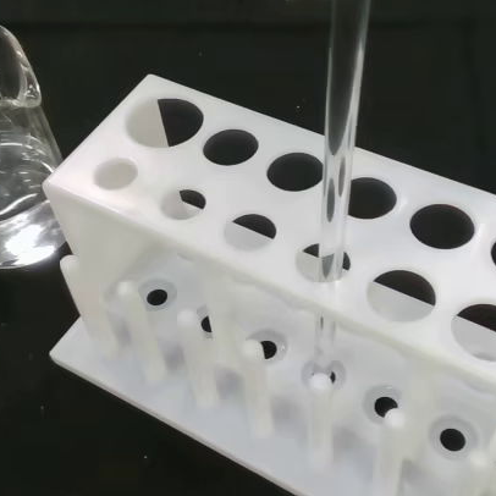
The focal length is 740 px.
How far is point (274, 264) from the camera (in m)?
0.248
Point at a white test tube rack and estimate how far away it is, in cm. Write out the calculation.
Location: (457, 430)
Edge pixels: (294, 493), (408, 166)
Size in pixels = sqrt((408 - 294)^2 + (493 - 166)^2) = 346 px
True size: about 13.1 cm
Depth = focal length * true size / size in pixels = 740 * 13.1 / 346 = 28.0 cm
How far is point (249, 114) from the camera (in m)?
0.295
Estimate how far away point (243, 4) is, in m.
0.485
